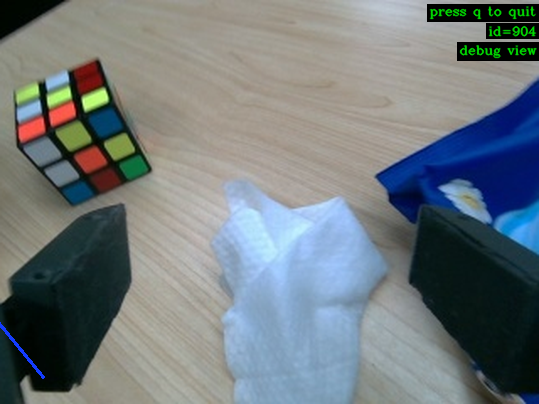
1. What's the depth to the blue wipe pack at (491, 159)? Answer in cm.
15.2 centimeters.
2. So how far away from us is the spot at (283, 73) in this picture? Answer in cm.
27.5 centimeters.
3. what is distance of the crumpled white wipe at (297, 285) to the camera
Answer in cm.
14.9 centimeters.
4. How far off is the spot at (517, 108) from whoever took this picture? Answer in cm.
16.8 centimeters.
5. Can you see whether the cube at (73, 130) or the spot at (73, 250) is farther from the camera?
The cube at (73, 130).
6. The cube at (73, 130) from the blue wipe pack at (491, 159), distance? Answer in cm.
19.7 centimeters.
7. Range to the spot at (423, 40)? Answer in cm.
27.3 centimeters.
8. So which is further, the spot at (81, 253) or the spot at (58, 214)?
The spot at (58, 214).
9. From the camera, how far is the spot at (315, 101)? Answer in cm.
25.1 centimeters.
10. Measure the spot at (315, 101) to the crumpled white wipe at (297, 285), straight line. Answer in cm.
14.5 centimeters.
